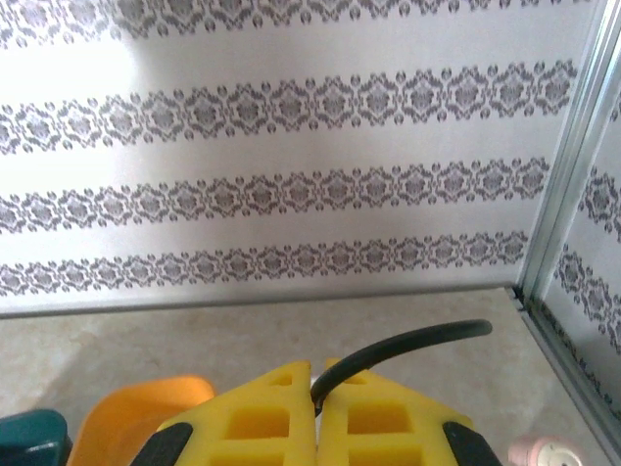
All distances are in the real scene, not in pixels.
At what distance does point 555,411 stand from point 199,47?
65.3cm

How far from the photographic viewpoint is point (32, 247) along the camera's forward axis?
0.652 m

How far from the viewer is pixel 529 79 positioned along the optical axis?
508 millimetres

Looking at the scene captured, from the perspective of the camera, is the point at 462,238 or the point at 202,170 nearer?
the point at 202,170

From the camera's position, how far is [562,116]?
1.754ft

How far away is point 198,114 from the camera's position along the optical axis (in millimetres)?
535

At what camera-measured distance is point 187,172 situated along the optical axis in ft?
1.912

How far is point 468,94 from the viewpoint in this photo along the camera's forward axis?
52.0 centimetres

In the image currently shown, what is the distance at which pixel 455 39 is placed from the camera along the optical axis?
19.04 inches

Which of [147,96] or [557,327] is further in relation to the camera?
[557,327]

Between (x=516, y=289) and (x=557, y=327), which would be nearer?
(x=557, y=327)

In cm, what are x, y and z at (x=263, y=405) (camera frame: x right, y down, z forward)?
(-0.8, 3.2, 7.0)

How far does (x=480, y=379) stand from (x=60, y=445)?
0.536m

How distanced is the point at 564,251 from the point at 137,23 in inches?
27.43

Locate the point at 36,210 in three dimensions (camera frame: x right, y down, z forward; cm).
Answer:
(-44.0, -3.5, 61.5)

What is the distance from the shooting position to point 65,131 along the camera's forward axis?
54.5 cm

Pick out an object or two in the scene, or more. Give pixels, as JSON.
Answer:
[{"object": "black cable", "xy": [418, 342]}]

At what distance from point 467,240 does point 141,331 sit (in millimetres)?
580
